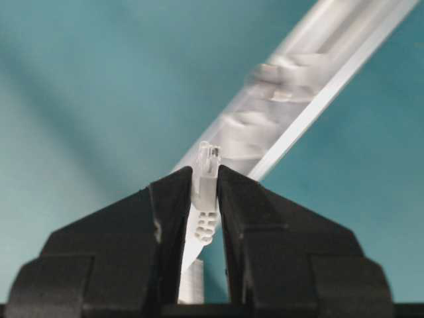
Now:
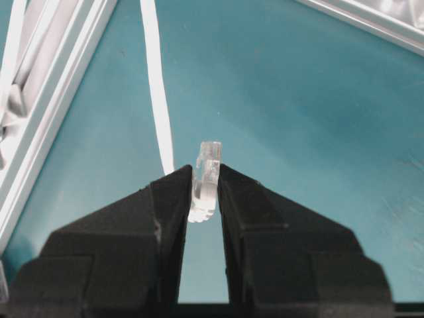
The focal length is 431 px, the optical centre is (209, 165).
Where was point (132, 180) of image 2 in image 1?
[400, 197]
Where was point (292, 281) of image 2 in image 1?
on the gripper
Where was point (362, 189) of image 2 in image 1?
out of view
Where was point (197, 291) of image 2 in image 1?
out of view
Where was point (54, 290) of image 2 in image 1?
on the gripper
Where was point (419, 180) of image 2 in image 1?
out of view
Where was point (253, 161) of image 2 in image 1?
out of view
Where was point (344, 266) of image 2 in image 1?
on the gripper
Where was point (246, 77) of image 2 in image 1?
out of view
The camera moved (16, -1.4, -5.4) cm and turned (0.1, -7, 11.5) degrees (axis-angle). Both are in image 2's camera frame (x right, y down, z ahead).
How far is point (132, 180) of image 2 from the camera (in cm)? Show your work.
In image 1: (400, 197)
Lens distortion: small
With the camera's turn undone = (400, 197) rotated by (-0.1, 7, -11.5) degrees = (470, 153)
Disparity in x = 470 - 132 = 338 px
Pixels from centre = 470 - 209 = 261 px
Depth = (focal length · move right - pixels from centre · move ahead) / disparity = (431 · 16 - 261 · (-5.4)) / 338 = (6896 - (-1409.4)) / 338 = 8305.4 / 338 = 24.6 cm
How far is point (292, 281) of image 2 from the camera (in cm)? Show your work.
In image 1: it moves with the camera, so can't triangulate
Estimated depth ≈ 7.1 cm
